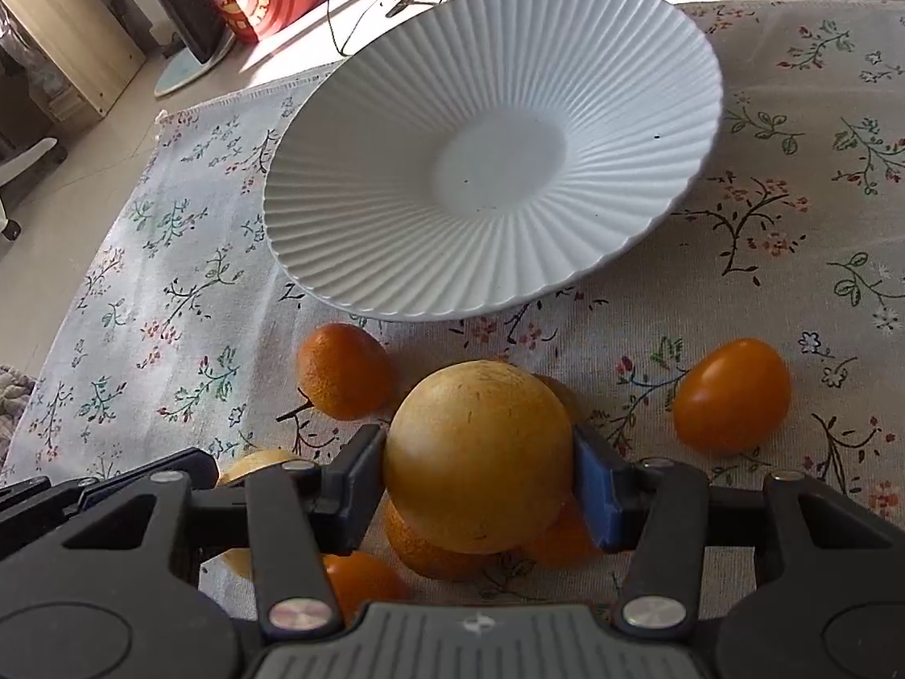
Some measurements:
Which side of the image would the smooth orange tomato-like fruit @ 733,398 move toward on its way to the white ribbed plate @ 519,132, the left or the right? -> Left.
Which way, left or right, should the round golden-orange fruit @ 479,437 be dragged across the image to reach the smooth orange tomato-like fruit @ 733,398? -> Right.
Is the width of the round golden-orange fruit @ 479,437 small enough for fingers that open to 2 cm? -> No.
compared to the round golden-orange fruit @ 479,437, is the white ribbed plate @ 519,132 closer to or farther from the camera? -> Farther.
If the gripper picked up the white ribbed plate @ 519,132, would it bring it closer to the camera or farther from the camera to place it at the smooth orange tomato-like fruit @ 733,398? -> Closer.
To get to the white ribbed plate @ 519,132, what vertical direction in the photo does the smooth orange tomato-like fruit @ 733,398 need to move in? -> Up.
